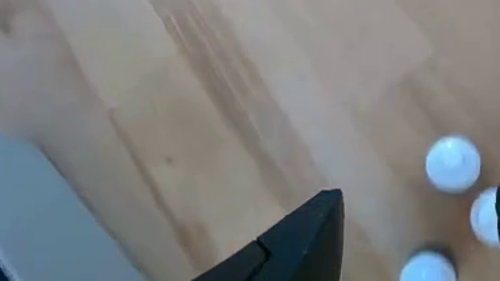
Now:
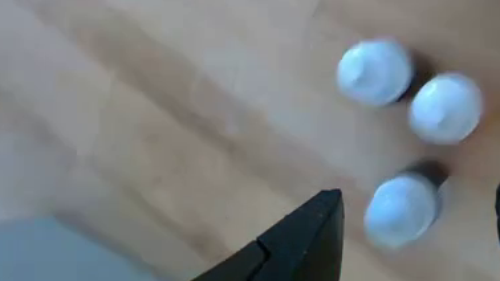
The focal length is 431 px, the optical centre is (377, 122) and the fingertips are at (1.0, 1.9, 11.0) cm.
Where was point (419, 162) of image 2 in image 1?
[438, 243]
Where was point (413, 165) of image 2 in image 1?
[433, 244]
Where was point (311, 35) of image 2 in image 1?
[385, 101]
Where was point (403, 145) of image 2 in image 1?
[429, 224]
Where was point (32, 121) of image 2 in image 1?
[61, 49]
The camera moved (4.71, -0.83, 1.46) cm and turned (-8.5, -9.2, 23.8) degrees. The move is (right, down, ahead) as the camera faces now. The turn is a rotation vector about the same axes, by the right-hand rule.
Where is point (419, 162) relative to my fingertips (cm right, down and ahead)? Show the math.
In image 1: (438, 243)
Lens distortion: small
Corrected for the turn = (438, 243) rotated by (8.5, 9.2, -23.8) degrees = (539, 132)
Shift in x = 539 - 419 = 120 px
Pixels from centre = 539 - 377 = 162 px
Depth = (focal length * move right - pixels from centre * move ahead) / shift = (431 * 4.71 - 162 * 1.46) / 120 = (2030.01 - 236.52) / 120 = 1793.49 / 120 = 14.9 cm
Right of the camera = (x - centre x) * depth / focal length = (419 - 377) * 14.9 / 431 = 1.5 cm
Down from the camera = (y - centre y) * depth / focal length = (162 - 122) * 14.9 / 431 = 1.4 cm
From the fingertips = (right, down, depth) - fingertips = (1.5, 1.4, 14.9) - (1.0, 1.9, 11.0) = (0.5, -0.5, 3.9) cm
Between the fingers? no
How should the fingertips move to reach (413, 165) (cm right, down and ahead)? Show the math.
In image 1: (433, 244)
Lens distortion: small
Corrected for the turn = (433, 244) rotated by (8.5, 9.2, -23.8) degrees = (534, 135)
Shift in x = 534 - 413 = 121 px
Pixels from centre = 534 - 377 = 157 px
Depth = (focal length * move right - pixels from centre * move ahead) / shift = (431 * 4.71 - 157 * 1.46) / 121 = (2030.01 - 229.22) / 121 = 1800.79 / 121 = 14.9 cm
Right of the camera = (x - centre x) * depth / focal length = (413 - 377) * 14.9 / 431 = 1.2 cm
Down from the camera = (y - centre y) * depth / focal length = (165 - 122) * 14.9 / 431 = 1.5 cm
From the fingertips = (right, down, depth) - fingertips = (1.2, 1.5, 14.9) - (1.0, 1.9, 11.0) = (0.2, -0.4, 3.9) cm
Between the fingers? no
